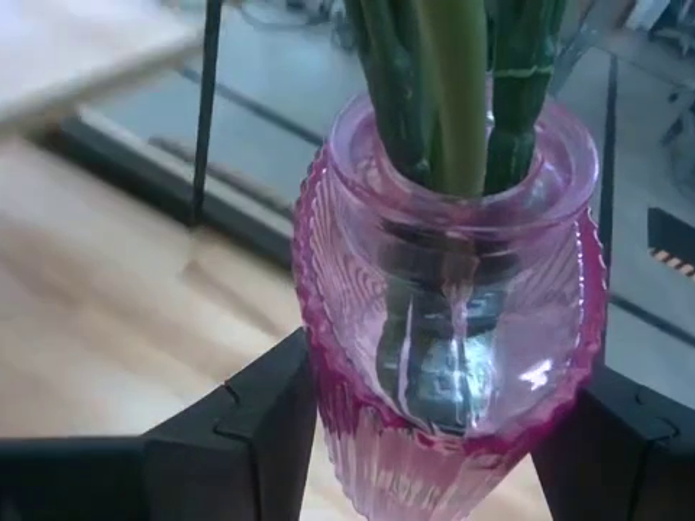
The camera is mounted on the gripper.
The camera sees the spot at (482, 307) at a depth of 69 millimeters.
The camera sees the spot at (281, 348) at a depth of 91 millimeters.
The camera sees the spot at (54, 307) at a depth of 276 millimeters.
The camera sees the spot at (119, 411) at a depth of 248 millimeters.
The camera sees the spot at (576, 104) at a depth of 2957 millimeters.
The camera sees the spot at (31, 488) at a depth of 37 millimeters.
